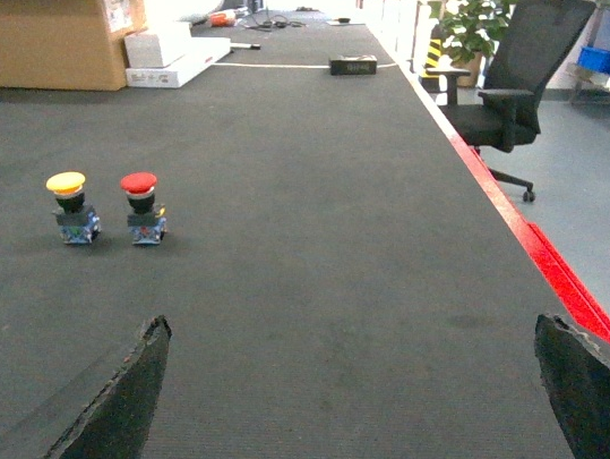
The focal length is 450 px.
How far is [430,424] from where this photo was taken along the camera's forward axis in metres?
0.33

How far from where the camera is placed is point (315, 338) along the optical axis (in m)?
0.40

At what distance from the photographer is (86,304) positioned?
439 millimetres

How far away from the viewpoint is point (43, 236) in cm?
54.4

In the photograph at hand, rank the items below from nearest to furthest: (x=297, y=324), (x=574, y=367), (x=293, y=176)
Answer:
(x=574, y=367) < (x=297, y=324) < (x=293, y=176)

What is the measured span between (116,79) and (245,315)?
929mm

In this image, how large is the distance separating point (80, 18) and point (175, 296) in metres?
0.90

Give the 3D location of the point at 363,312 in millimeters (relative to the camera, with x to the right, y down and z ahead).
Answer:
(56, 79, 432)

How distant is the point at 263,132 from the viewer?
0.89 metres

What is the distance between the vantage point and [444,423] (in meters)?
0.33

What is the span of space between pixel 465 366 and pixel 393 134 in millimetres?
602

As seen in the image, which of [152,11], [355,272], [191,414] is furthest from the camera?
[152,11]

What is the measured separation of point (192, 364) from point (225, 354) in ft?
0.09

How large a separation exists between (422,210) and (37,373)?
476 mm

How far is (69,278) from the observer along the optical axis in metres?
0.47

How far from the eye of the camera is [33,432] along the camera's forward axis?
0.218ft

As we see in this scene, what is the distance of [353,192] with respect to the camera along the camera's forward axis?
66.7 cm

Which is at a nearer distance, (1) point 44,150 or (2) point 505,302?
(2) point 505,302

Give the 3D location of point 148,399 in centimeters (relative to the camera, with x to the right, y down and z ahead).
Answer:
(-3.1, 3.4, 9.0)

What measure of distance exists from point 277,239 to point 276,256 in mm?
38

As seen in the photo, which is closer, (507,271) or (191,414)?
(191,414)

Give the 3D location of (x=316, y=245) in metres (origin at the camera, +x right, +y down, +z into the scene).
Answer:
(0.013, 0.019, 0.535)
